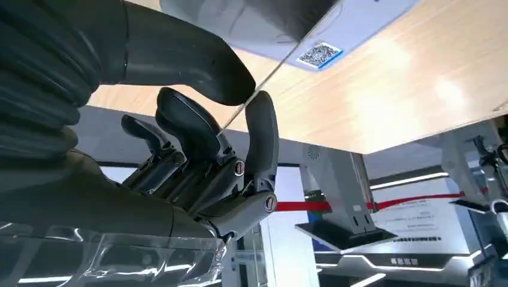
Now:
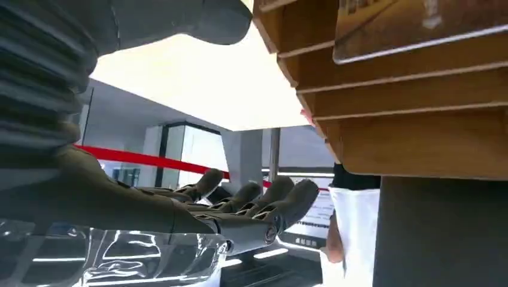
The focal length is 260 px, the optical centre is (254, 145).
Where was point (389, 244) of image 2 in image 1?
out of view
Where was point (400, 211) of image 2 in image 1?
out of view
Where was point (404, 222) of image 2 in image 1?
out of view
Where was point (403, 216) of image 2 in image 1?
out of view
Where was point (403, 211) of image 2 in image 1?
out of view
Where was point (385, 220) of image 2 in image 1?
out of view
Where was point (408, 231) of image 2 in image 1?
out of view
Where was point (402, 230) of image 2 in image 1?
out of view
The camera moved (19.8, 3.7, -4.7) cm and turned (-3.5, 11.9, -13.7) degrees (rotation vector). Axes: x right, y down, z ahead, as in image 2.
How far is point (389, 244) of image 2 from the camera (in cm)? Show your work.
In image 1: out of view, so can't triangulate
Depth by eye ≈ 19.0 cm
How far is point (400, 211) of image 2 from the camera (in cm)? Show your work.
In image 1: out of view, so can't triangulate
Depth by eye ≈ 19.3 cm
